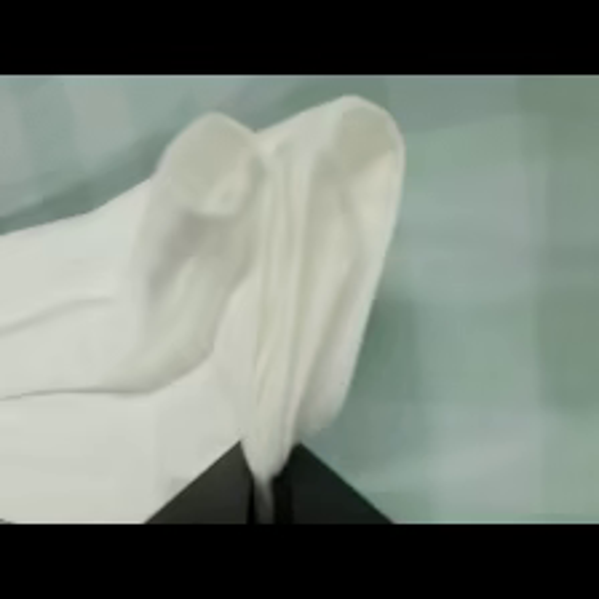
The spot at pixel (525,209) closer than 400 millimetres to the lens? Answer yes or no. Answer: Yes
How far into the scene is the spot at pixel (549,191), counting from the camera? (Unit: millimeters) No need to be exact. Spell it out. Answer: One hundred eighty-four millimetres
How far into the scene is the spot at pixel (413,488), counting from the camera? (Unit: millimeters) No need to be exact. Spell it out. Answer: Two hundred forty-two millimetres
Tell me how far into the scene the spot at pixel (231,105) sits, measured from the camera. (Unit: millimeters) No need to be exact. Spell it out. Answer: Two hundred forty-three millimetres
Between the spot at pixel (469,145) and the spot at pixel (44,426), which is further from where the shot was taken? Answer: The spot at pixel (44,426)
What distance is the spot at pixel (415,287) from the camera at? (Unit: millimeters) No need to be exact. Spell it out. Answer: Two hundred sixteen millimetres
